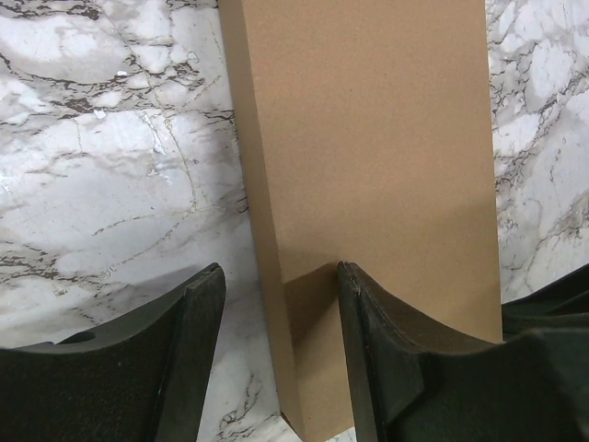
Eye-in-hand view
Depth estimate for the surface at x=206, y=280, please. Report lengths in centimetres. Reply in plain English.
From where the picture was taken, the surface at x=206, y=280 is about 11.9 centimetres away.
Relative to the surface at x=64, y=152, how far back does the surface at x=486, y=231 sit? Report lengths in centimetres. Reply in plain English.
Relative to the surface at x=64, y=152, the surface at x=486, y=231 is further back by 6.6 centimetres.
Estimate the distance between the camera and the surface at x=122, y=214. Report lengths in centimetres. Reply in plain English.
Along the camera's viewing axis, the surface at x=122, y=214 is 13.7 centimetres out.
